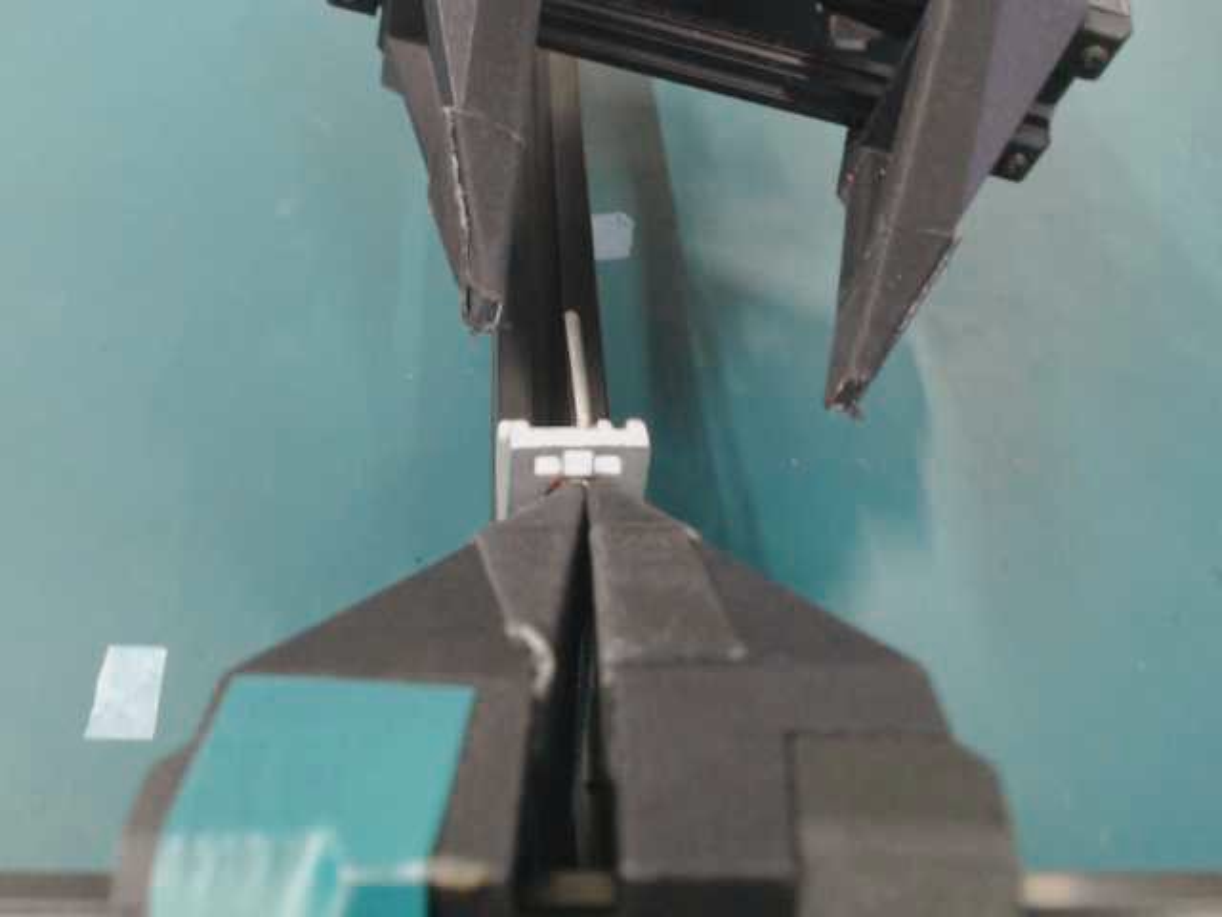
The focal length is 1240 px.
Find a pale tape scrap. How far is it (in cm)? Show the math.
Location: (126, 692)
Opposite edges: (93, 688), (161, 698)
Size in the image = √((161 - 93)² + (698 - 688)²) = 69 px
Real size ≈ 1.2 cm
Distance from the camera = focal length × real size / size in the image = 1240 × 1.2 / 69 = 21.6 cm
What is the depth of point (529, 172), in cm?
25.9
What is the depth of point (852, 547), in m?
0.246
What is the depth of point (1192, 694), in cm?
23.0
